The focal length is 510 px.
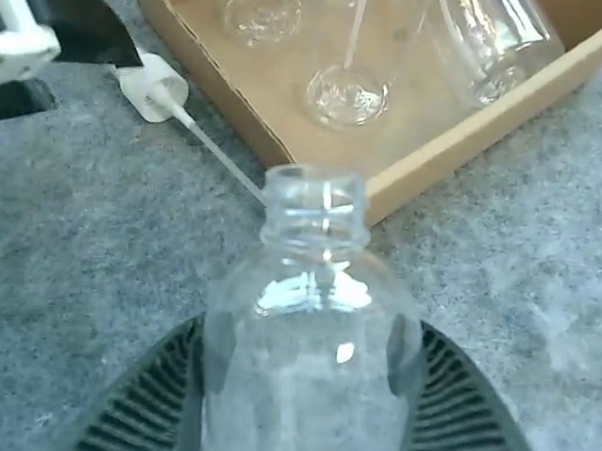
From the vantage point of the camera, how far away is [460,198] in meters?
0.206

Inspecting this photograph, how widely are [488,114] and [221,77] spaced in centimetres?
9.2

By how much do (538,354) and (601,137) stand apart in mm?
101

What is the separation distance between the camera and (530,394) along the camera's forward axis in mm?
177

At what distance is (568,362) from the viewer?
0.181m

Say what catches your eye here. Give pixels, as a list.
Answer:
- clear open-necked bottle [311,208]

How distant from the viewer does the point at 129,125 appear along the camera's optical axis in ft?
0.705

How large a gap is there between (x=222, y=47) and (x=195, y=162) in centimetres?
6.0

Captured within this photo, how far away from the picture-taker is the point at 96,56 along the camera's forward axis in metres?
0.170

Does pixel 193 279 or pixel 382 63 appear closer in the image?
pixel 193 279

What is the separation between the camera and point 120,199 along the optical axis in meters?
0.201

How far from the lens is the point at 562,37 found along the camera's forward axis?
0.769 ft

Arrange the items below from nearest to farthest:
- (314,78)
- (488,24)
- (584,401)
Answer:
(584,401)
(488,24)
(314,78)

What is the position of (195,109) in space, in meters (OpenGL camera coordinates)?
(-0.045, 0.050, -0.219)

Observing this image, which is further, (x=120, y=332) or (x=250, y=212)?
(x=250, y=212)

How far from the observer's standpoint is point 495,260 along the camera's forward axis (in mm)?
196

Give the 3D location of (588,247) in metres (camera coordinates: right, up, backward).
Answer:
(0.110, -0.008, -0.199)

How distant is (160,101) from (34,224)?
0.222 feet
